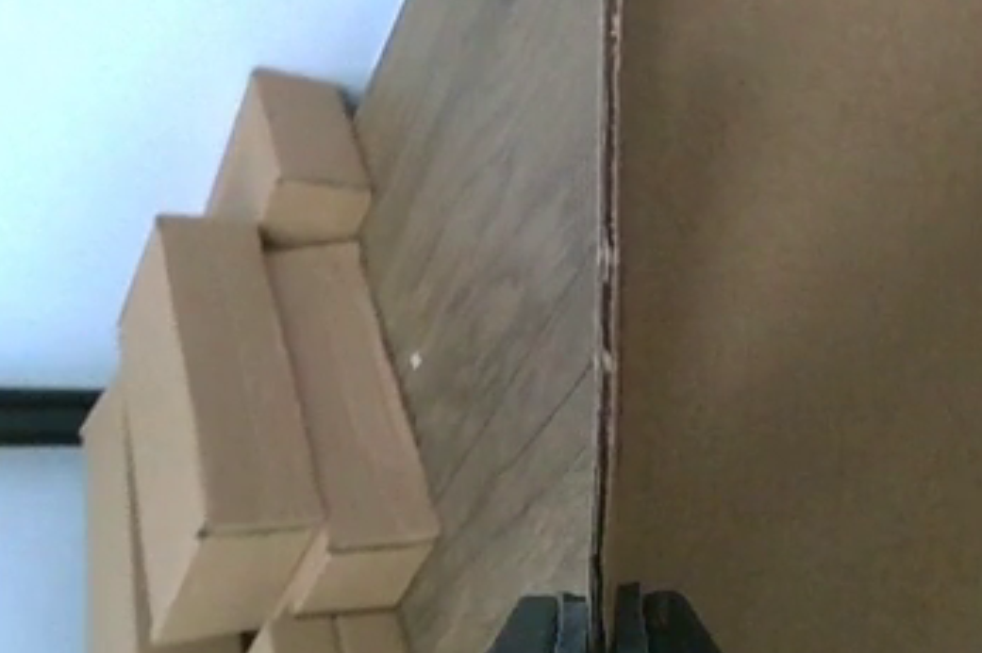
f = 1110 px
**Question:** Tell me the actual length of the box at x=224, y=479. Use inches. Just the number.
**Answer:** 7.9

